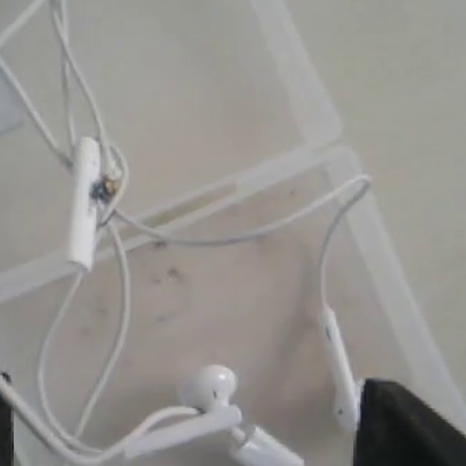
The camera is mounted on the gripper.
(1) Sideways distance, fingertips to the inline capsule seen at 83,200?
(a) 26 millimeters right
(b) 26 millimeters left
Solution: b
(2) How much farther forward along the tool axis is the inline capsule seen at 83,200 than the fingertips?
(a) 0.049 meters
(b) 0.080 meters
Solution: a
